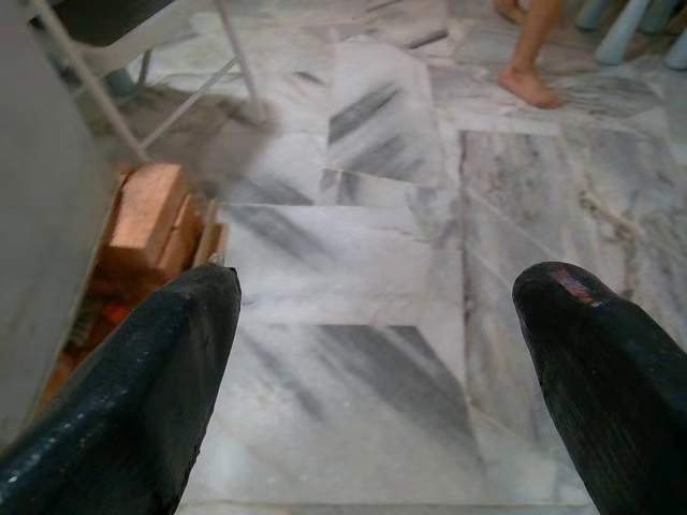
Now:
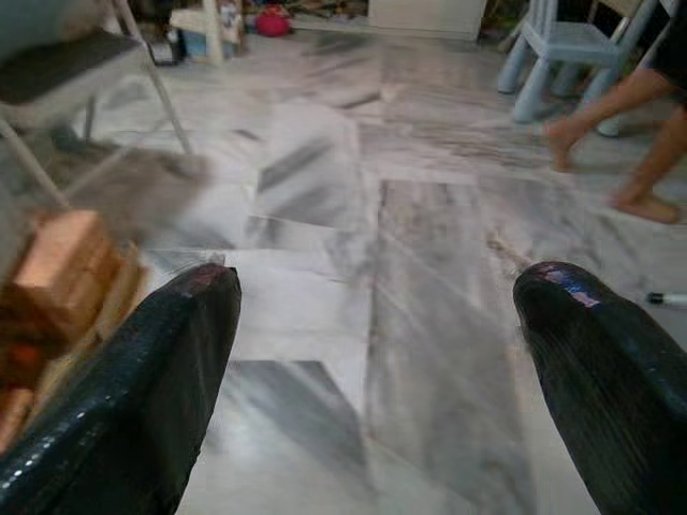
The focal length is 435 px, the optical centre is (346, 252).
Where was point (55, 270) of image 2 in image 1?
[147, 231]
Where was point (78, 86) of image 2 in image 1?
[156, 23]
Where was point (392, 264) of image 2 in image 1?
[480, 223]
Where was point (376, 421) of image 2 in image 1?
[478, 390]
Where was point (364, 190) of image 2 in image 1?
[442, 141]
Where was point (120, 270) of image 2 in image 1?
[201, 228]
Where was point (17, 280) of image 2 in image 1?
[113, 241]
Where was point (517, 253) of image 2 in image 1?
[612, 213]
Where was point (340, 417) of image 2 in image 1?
[441, 386]
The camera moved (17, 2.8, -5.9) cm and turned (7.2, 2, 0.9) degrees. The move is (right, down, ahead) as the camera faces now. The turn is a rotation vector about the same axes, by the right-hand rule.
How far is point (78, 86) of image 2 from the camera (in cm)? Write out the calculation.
Same point in image 1: (156, 23)
Lens distortion: small
With the camera's turn undone = (156, 23) rotated by (-7.2, -2, -0.9) degrees = (146, 89)
Disparity in x = 146 − 78 = 68 px
Pixels from centre = 146 − 346 = -200 px
Depth = (focal length × move right − pixels from centre × move ahead) ÷ disparity = (435 × 17 − (-200) × (-5.9)) ÷ 68 = (7395 − 1180) ÷ 68 = 6215 ÷ 68 = 91.4 cm
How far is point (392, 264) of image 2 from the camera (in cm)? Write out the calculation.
Same point in image 1: (480, 223)
Lens distortion: small
With the camera's turn undone = (480, 223) rotated by (-7.2, -2, -0.9) degrees = (463, 276)
Disparity in x = 463 − 392 = 71 px
Pixels from centre = 463 − 346 = 117 px
Depth = (focal length × move right − pixels from centre × move ahead) ÷ disparity = (435 × 17 − 117 × (-5.9)) ÷ 71 = (7395 − (-690.3)) ÷ 71 = 8085.3 ÷ 71 = 113.9 cm
